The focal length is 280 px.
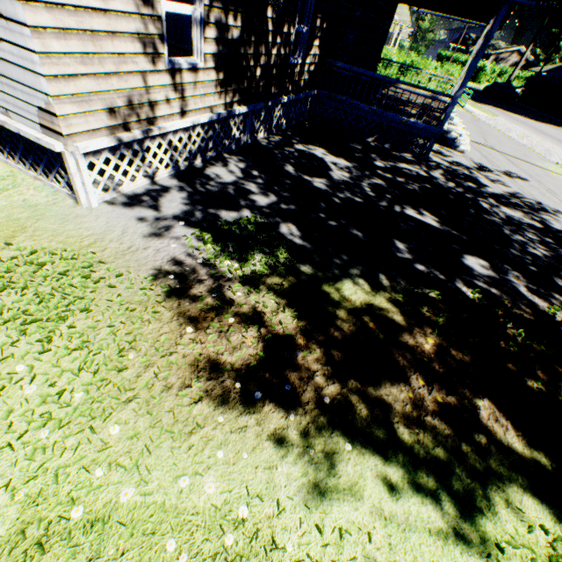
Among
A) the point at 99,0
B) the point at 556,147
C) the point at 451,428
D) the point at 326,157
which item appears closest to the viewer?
the point at 451,428

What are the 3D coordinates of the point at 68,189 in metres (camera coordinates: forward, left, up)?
(4.98, 3.76, 1.63)

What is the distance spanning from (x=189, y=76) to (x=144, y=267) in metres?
4.03

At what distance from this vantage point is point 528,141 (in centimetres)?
1767

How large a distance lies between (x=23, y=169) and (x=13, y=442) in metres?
5.11

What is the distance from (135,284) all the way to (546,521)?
17.5 feet

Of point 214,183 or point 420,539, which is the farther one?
point 214,183

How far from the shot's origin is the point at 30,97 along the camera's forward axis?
3924mm

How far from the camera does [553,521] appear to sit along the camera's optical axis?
2.80 m

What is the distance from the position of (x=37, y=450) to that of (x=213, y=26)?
23.5ft

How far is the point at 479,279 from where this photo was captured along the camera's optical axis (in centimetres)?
563

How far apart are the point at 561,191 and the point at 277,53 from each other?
39.7 feet

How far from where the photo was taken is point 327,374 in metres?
3.49

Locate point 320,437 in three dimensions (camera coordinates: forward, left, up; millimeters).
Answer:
(2947, -419, -1644)

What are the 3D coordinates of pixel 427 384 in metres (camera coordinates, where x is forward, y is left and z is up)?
(3.66, -1.90, -1.34)

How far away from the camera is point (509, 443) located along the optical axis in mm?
3295

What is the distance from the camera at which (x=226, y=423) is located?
288 cm

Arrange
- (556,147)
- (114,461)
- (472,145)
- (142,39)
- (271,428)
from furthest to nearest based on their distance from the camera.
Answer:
(556,147)
(472,145)
(142,39)
(271,428)
(114,461)

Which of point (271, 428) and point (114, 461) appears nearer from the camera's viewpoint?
point (114, 461)

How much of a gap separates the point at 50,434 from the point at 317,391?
8.62 feet

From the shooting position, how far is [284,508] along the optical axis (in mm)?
2410

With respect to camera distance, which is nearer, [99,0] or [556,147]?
[99,0]

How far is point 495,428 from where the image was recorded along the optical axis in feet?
11.1
